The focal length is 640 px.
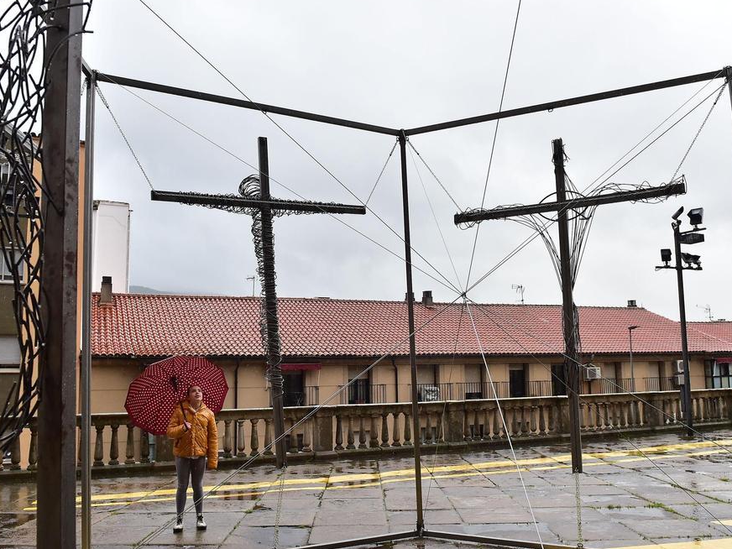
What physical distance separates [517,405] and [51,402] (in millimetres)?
11222

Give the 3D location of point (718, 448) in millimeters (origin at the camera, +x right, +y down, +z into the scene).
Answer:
(6630, 3272, 12152)

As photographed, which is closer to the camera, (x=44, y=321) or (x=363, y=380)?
(x=44, y=321)

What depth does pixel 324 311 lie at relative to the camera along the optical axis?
23.5 metres

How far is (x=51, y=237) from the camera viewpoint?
3.10 metres

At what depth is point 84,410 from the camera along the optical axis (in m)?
4.40

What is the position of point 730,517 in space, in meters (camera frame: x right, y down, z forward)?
(3.90, 2.60, 6.92)

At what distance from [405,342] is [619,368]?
8.90 m

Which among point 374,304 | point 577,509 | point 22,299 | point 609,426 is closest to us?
point 22,299

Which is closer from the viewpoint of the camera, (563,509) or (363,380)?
(563,509)

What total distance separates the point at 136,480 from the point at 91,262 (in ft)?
19.6

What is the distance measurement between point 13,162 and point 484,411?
10989 millimetres

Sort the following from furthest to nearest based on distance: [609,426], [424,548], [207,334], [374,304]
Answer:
[374,304] > [207,334] > [609,426] > [424,548]

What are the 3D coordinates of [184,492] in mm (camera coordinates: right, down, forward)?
(-1830, 2194, 6482)

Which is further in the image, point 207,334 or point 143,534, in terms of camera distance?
point 207,334

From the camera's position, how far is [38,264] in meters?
3.23

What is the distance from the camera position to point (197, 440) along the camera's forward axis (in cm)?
660

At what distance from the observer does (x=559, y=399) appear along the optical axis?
1360 centimetres

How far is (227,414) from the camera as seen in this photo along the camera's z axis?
34.3 ft

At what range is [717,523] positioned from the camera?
6625 mm

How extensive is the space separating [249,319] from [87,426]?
17.6 m

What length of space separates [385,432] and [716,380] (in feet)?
68.7

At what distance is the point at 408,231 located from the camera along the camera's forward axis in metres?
6.60
